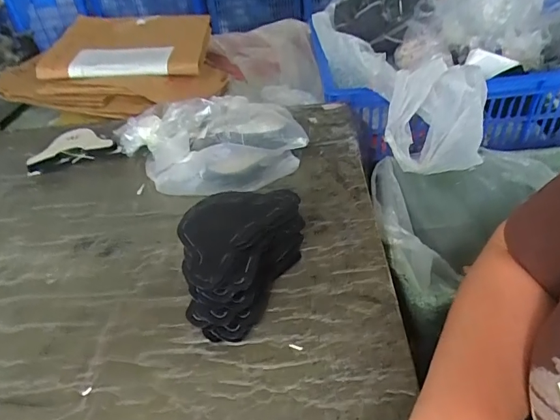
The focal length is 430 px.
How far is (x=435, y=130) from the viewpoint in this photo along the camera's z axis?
26.81 inches

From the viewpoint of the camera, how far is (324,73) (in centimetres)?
89.2

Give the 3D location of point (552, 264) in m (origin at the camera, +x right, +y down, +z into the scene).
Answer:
(0.199, 0.040, 0.311)

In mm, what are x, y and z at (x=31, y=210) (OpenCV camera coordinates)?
(-361, 0, 620)

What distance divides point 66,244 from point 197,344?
0.25 metres

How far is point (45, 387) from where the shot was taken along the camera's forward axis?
401 mm

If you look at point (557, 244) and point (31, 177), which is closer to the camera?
point (557, 244)

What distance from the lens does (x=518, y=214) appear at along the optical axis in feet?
1.12

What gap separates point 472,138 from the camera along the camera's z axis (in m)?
0.66

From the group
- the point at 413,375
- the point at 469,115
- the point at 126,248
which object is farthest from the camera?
the point at 469,115

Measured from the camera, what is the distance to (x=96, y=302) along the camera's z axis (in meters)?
0.48

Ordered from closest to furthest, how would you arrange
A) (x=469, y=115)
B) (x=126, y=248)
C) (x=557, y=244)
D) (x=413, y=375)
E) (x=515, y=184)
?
(x=557, y=244)
(x=413, y=375)
(x=126, y=248)
(x=469, y=115)
(x=515, y=184)

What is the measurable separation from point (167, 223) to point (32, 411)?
261mm

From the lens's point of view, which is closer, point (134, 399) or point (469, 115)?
point (134, 399)

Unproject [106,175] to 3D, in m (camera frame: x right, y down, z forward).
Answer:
(-0.279, -0.056, 0.684)

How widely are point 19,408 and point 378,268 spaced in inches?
14.67

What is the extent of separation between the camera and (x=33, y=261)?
53.4 cm

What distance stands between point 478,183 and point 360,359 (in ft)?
1.84

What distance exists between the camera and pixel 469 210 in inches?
33.82

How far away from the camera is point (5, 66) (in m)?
0.99

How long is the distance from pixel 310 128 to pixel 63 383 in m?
0.52

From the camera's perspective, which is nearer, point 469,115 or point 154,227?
point 154,227

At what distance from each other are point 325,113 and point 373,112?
11.0 centimetres
